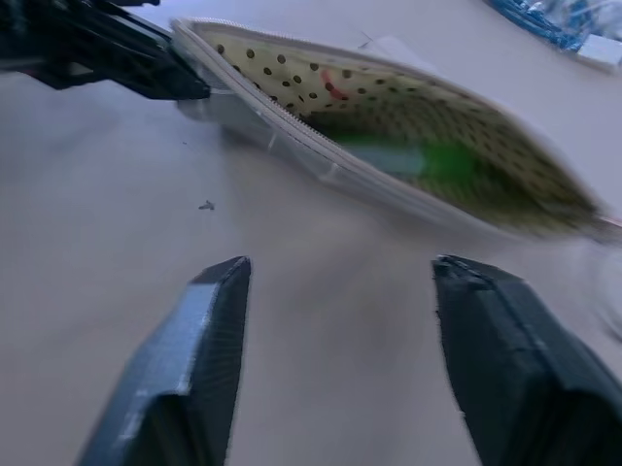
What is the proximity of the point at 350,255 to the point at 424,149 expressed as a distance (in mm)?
77

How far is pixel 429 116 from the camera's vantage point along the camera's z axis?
0.209 metres

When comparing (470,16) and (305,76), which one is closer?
(305,76)

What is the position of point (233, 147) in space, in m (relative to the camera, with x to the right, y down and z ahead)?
(-0.047, -0.056, 0.252)

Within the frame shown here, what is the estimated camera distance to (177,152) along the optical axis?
0.243 meters

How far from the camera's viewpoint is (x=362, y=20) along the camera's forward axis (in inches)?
14.54

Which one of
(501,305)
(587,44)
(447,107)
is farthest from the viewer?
(587,44)

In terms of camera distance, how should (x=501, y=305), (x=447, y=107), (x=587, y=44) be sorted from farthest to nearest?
1. (x=587, y=44)
2. (x=447, y=107)
3. (x=501, y=305)

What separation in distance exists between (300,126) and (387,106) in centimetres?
6.0

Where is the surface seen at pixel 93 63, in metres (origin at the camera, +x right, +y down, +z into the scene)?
(-0.113, -0.090, 0.202)

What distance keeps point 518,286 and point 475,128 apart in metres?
0.150

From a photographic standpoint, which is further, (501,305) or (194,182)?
(194,182)

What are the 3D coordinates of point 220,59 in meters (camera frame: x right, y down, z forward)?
(-0.041, -0.083, 0.183)

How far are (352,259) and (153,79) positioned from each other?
0.488ft

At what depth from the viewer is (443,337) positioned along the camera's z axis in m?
0.094

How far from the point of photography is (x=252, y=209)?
22.8 cm

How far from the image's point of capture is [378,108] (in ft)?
0.709

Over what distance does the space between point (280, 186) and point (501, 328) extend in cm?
18.6

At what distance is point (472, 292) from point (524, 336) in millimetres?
15

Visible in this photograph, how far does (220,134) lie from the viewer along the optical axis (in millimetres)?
257

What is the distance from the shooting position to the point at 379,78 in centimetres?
19.7

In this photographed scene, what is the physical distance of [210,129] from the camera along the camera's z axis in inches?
10.15

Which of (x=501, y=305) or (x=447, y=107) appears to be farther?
(x=447, y=107)
